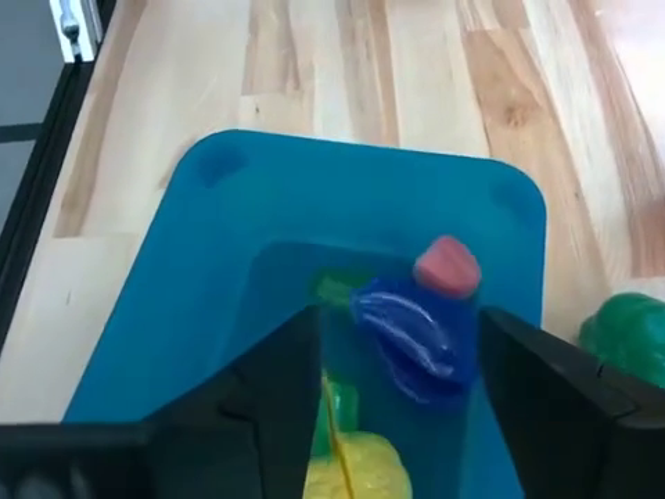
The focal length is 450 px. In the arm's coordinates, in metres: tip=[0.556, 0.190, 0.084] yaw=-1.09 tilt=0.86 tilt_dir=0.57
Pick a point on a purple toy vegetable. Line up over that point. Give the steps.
Purple toy vegetable: pixel (408, 338)
Spot straight below the gripper: (416, 385)
Gap right in the image ≈ -0.002 m
Gap up in the image ≈ 0.015 m
Image right, in the arm's axes = (cos(yaw), sin(yaw)) = (cos(-1.09), sin(-1.09)) = (0.462, -0.887)
Image up, in the arm's axes = (-sin(yaw), cos(yaw)) = (0.887, 0.462)
Move = gap right * image right + gap up * image up = -0.002 * (0.462, -0.887) + 0.015 * (0.887, 0.462) = (0.012, 0.009) m
Target = tip + move = (0.556, 0.190) + (0.012, 0.009) = (0.568, 0.199) m
Distance to move = sqrt(0.012^2 + 0.009^2) = 0.015 m
Lined up before moving (within 0.02 m)? 0.015 < 0.02, so yes
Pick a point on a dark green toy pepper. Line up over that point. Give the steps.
Dark green toy pepper: pixel (660, 345)
Spot straight below the gripper: (416, 385)
Gap right in the image ≈ 0.081 m
Gap up in the image ≈ 0.008 m
Image right, in the arm's axes = (cos(yaw), sin(yaw)) = (cos(-1.09), sin(-1.09)) = (0.462, -0.887)
Image up, in the arm's axes = (-sin(yaw), cos(yaw)) = (0.887, 0.462)
Move = gap right * image right + gap up * image up = 0.081 * (0.462, -0.887) + 0.008 * (0.887, 0.462) = (0.045, -0.068) m
Target = tip + move = (0.556, 0.190) + (0.045, -0.068) = (0.601, 0.122) m
Distance to move = sqrt(0.045^2 + (-0.068)^2) = 0.082 m
Lined up before moving (within 0.02 m)? 0.082 >= 0.02, so no
